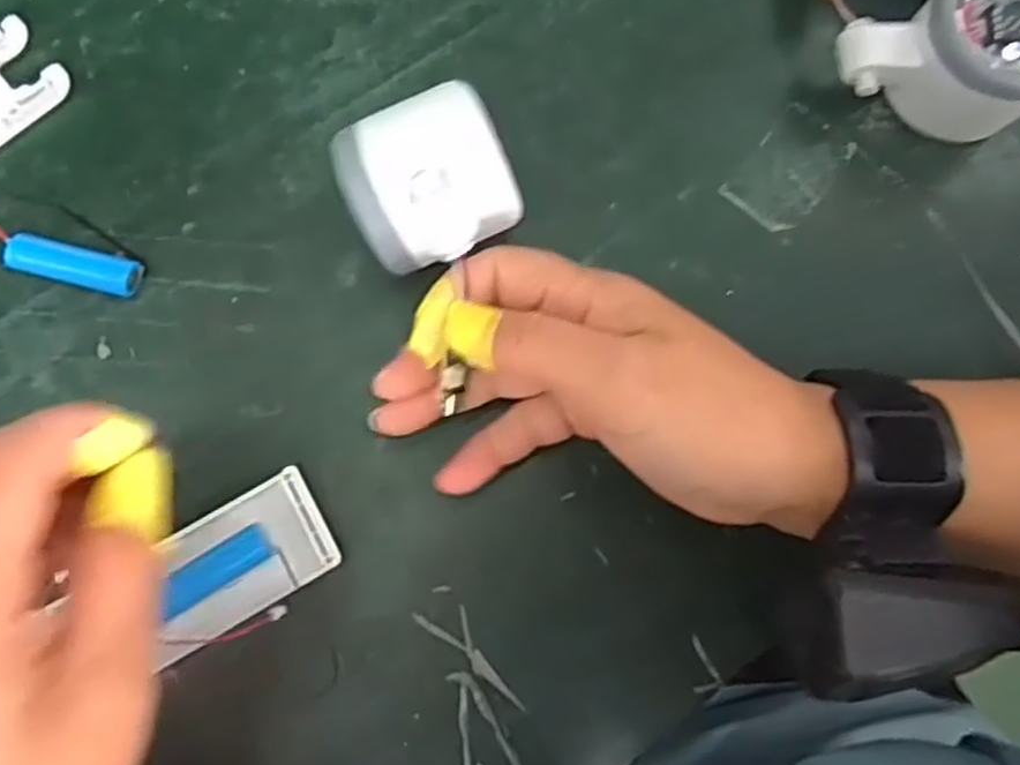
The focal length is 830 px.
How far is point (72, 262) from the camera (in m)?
0.320
